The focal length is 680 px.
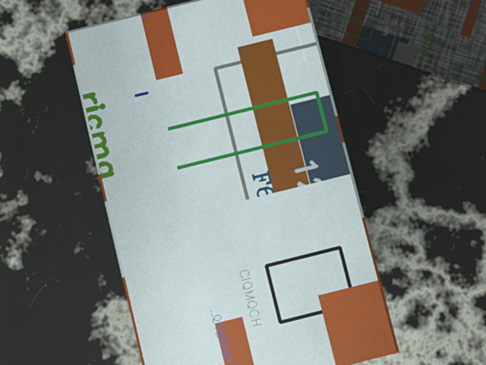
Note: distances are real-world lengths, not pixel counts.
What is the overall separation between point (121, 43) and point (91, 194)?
15.7 cm

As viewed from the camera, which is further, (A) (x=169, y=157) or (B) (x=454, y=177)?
(B) (x=454, y=177)

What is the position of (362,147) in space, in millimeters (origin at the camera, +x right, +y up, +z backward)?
(56, 17, -322)

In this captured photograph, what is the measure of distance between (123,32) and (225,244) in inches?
2.36

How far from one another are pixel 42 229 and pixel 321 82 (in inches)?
7.52

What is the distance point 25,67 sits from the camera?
12.82 inches

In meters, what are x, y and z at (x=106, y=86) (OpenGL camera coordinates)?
(-0.035, 0.024, -0.174)

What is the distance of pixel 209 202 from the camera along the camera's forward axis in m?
0.171

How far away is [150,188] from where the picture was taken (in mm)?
172

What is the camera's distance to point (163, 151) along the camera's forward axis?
0.172 meters

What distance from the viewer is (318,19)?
120.1 centimetres

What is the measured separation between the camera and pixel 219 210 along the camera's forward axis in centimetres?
17.1

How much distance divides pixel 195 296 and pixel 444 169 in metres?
0.188

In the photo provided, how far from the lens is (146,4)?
1.075 feet

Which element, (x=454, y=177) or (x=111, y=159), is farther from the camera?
(x=454, y=177)

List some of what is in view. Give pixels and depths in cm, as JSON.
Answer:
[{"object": "box", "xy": [230, 187], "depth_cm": 17.1}]

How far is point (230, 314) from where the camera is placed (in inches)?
6.66
